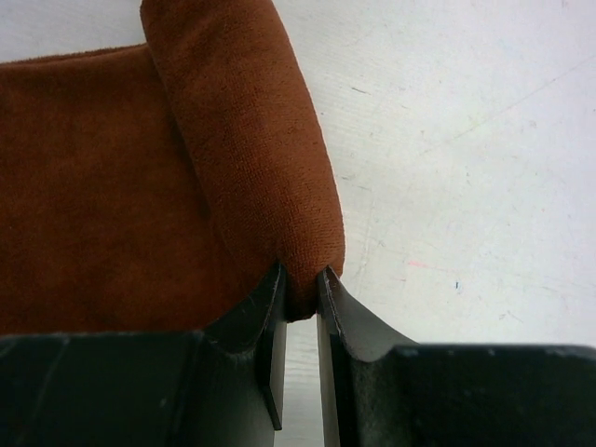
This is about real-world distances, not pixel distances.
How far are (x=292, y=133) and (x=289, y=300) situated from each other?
0.068 metres

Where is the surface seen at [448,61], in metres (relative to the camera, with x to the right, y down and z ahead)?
(0.103, -0.120, 0.261)

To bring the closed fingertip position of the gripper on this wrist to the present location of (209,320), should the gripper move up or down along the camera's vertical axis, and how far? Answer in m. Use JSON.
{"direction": "down", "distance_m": 0.029}

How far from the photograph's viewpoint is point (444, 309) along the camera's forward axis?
0.236 meters

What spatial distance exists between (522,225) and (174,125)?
0.245 m

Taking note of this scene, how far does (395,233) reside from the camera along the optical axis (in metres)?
0.231

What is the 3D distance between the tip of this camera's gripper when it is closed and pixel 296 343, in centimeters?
7.0

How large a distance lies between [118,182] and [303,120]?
9.6 centimetres

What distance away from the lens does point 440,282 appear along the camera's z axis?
0.238 m

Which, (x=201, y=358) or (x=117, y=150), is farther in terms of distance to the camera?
(x=117, y=150)

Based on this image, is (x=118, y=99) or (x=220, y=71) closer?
(x=220, y=71)

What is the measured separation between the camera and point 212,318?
0.189 metres

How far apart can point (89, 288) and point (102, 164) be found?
60mm

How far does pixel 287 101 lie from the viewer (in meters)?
0.155

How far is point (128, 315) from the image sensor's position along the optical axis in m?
0.177

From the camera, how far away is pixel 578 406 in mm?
30

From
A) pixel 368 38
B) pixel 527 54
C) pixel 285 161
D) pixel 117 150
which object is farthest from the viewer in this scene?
pixel 527 54

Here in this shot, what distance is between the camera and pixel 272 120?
15.1 cm

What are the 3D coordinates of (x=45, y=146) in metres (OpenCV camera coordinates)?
(-0.122, -0.039, 0.169)

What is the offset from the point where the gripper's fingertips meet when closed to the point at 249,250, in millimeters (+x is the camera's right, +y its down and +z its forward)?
(-22, -9, 4)

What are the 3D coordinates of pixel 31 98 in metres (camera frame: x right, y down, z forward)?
(-0.127, -0.061, 0.168)

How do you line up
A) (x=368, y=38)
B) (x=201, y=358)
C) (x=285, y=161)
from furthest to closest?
1. (x=368, y=38)
2. (x=285, y=161)
3. (x=201, y=358)

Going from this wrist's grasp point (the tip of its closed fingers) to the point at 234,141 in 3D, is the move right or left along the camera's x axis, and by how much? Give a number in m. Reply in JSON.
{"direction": "left", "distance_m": 0.028}

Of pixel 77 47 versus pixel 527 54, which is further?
pixel 527 54

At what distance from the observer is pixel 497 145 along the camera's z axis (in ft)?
0.876

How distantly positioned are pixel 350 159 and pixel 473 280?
118 millimetres
